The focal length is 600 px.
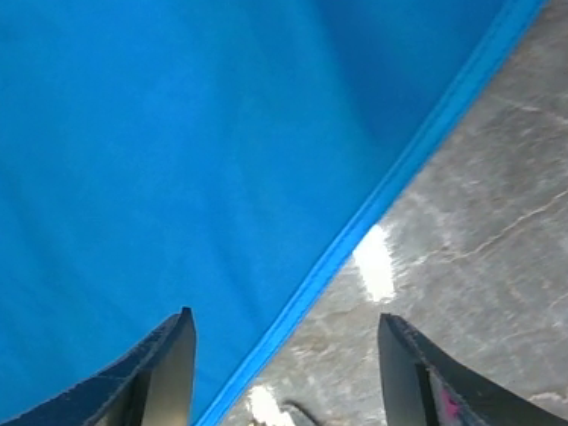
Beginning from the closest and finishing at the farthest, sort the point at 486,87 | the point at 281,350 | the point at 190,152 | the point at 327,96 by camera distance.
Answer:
the point at 486,87, the point at 327,96, the point at 190,152, the point at 281,350

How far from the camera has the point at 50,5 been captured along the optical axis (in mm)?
217

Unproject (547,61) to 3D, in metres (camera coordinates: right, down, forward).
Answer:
(0.072, -0.041, 0.162)

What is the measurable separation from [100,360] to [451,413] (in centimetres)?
25.0

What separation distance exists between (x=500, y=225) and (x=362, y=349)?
0.250ft

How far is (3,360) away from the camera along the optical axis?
0.336m

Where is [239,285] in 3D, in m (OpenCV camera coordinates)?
(-0.018, 0.030, 0.241)

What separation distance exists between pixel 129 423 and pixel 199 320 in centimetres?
16.9

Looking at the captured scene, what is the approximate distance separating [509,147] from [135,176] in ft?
0.458

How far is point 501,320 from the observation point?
0.663 ft

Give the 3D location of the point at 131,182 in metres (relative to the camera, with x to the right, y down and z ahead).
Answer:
(-0.061, -0.012, 0.240)

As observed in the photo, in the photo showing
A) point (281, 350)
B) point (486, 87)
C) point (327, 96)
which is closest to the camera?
point (486, 87)

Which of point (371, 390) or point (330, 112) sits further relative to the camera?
point (371, 390)

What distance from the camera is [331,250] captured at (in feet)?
0.711

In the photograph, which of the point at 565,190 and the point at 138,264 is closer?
the point at 565,190

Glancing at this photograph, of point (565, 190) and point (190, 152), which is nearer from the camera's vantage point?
point (565, 190)

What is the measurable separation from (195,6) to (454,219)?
10.9 centimetres

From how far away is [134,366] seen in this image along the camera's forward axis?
0.356 ft

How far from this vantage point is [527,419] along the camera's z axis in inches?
3.20

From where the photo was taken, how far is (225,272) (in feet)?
0.793

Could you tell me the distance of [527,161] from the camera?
17.6 centimetres

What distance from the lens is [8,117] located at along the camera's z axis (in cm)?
25.0

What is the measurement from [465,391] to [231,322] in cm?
16.8
